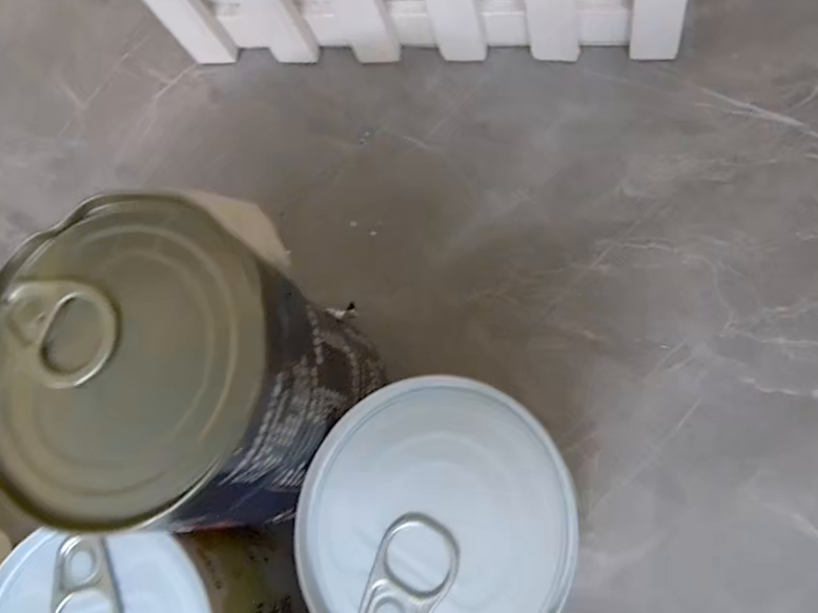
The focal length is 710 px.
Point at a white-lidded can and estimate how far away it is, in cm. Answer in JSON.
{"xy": [438, 489], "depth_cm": 18.8}
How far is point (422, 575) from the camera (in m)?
0.184
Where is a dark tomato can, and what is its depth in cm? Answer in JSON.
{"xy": [165, 380], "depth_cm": 15.6}
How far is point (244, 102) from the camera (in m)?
0.298
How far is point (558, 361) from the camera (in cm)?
25.3
